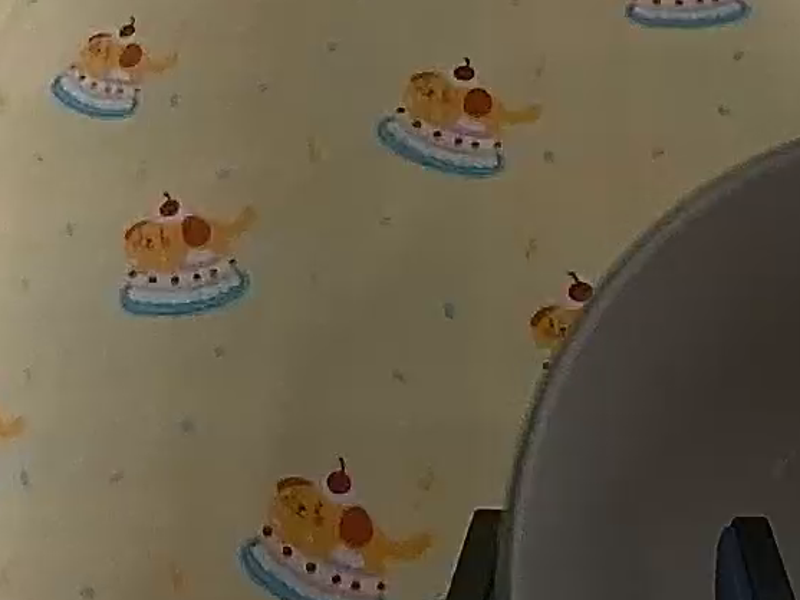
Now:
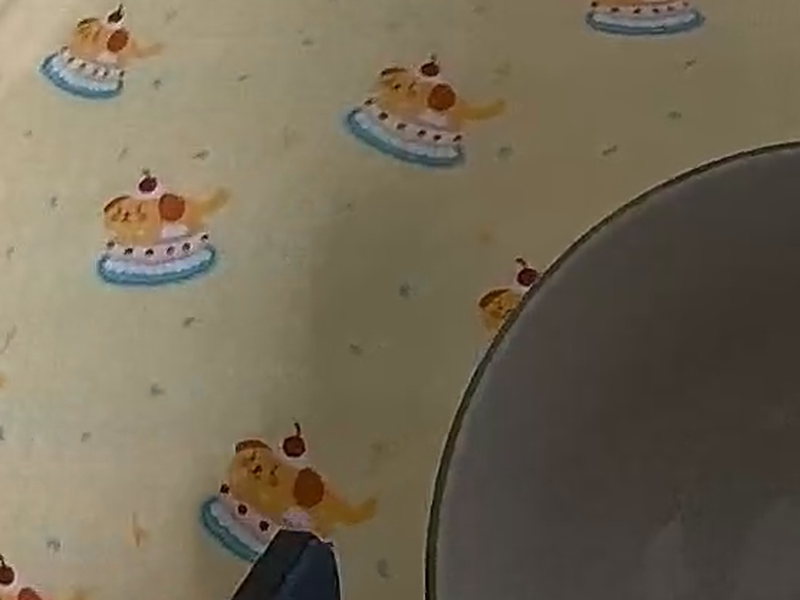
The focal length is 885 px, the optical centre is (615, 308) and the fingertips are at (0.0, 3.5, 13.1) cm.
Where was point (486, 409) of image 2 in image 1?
[553, 431]
